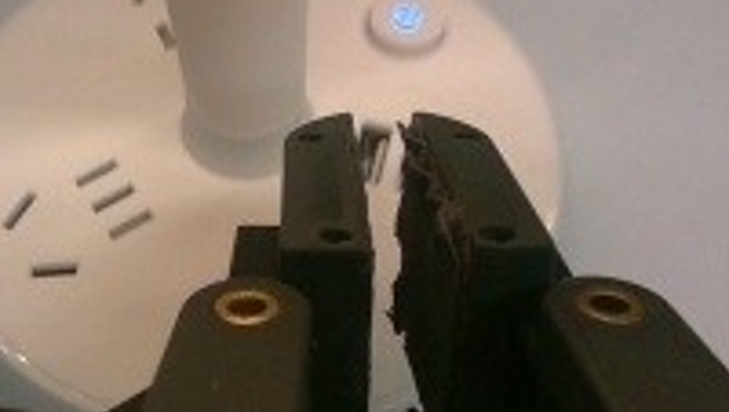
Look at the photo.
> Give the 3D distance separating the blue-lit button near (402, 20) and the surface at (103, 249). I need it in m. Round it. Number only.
0.07
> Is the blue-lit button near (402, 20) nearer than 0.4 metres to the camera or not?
yes
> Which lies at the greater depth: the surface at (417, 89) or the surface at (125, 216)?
surface at (417, 89)
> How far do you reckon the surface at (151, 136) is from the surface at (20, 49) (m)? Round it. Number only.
0.04
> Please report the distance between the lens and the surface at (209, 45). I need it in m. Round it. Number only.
0.12
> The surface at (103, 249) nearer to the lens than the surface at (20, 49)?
yes
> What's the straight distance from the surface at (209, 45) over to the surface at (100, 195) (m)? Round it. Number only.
0.04
